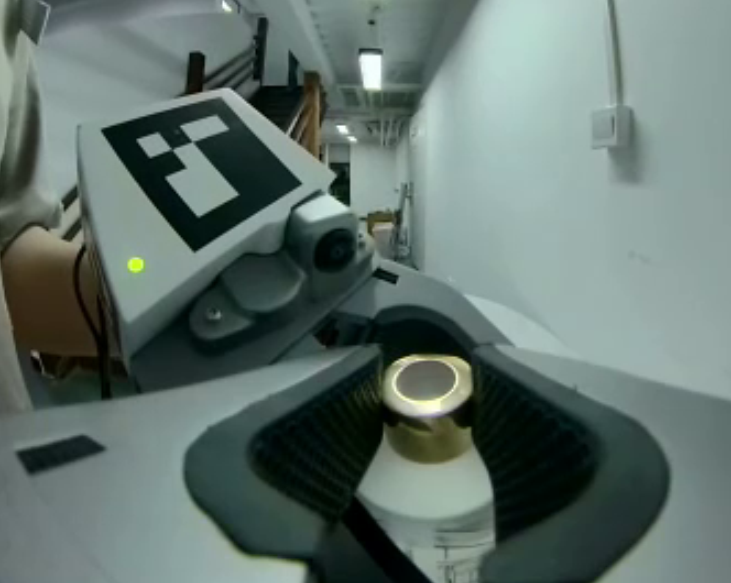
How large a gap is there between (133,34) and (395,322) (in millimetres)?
3766

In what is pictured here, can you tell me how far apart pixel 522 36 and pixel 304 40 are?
85.40 inches

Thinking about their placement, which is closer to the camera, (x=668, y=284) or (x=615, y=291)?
(x=668, y=284)

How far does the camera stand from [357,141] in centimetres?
504.3

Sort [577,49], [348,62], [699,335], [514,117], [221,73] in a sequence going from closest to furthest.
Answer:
[699,335], [577,49], [514,117], [348,62], [221,73]

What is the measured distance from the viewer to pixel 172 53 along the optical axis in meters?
2.865

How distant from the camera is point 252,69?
16.065 ft

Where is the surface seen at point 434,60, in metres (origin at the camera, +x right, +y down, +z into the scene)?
(0.598, -2.112, 2.526)

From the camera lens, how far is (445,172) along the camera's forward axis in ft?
7.714

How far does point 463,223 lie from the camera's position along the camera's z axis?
1957mm

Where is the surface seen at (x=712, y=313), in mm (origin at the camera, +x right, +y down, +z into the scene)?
(526, 78, 371)

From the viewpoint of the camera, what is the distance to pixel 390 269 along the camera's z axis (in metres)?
0.158

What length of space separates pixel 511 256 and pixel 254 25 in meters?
6.462

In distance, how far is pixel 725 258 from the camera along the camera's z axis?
331 millimetres

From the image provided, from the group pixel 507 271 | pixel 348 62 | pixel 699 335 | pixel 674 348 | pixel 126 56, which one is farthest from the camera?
pixel 348 62

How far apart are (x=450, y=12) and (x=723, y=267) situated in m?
2.488

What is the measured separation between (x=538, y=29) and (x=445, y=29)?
1757mm

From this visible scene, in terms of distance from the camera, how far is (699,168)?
1.125 ft

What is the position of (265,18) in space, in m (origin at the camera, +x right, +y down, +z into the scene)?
(-2.053, -4.707, 4.665)

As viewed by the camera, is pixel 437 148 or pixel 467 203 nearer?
pixel 467 203

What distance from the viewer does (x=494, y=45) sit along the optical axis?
1.120 metres

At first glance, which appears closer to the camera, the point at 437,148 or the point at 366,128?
the point at 437,148

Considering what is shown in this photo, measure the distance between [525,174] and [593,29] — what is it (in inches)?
22.22
